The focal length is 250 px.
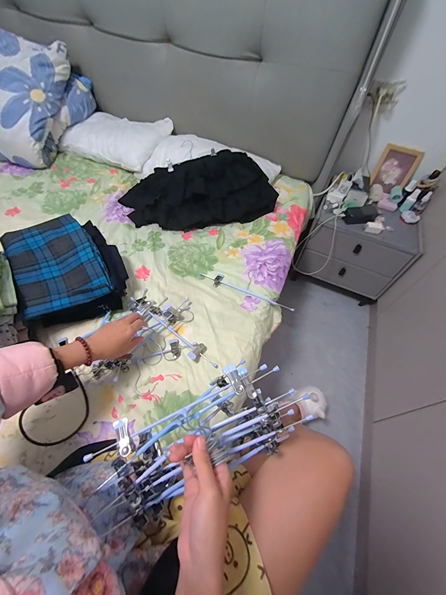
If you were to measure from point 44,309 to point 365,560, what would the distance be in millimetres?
1083

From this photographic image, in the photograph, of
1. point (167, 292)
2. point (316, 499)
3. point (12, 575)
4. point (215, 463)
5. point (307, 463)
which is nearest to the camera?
point (12, 575)

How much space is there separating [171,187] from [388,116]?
36.20 inches

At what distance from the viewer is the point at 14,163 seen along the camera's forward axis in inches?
39.99

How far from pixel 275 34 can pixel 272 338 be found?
110.1cm

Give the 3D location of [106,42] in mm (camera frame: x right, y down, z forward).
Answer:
(-442, -964, 947)

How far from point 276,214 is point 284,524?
2.906 feet

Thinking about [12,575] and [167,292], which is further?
[167,292]

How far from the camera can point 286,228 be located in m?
0.910

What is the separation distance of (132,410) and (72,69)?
134.1 cm

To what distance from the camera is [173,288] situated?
29.18 inches

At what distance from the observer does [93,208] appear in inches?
36.55

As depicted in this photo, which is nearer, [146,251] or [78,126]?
[146,251]

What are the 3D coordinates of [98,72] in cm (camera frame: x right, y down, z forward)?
(-50.7, -91.8, 102.0)

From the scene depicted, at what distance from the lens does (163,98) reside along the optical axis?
1025mm

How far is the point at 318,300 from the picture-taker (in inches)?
51.00

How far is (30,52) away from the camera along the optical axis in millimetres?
924

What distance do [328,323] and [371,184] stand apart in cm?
66.2

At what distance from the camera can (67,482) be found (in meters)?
0.364

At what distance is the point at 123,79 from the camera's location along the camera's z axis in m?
1.016

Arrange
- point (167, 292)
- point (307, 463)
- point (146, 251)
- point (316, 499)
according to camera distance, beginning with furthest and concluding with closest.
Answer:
point (146, 251)
point (167, 292)
point (307, 463)
point (316, 499)

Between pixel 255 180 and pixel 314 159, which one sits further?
pixel 314 159

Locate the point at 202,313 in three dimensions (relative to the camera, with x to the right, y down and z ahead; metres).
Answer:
(-0.057, 0.044, 0.695)
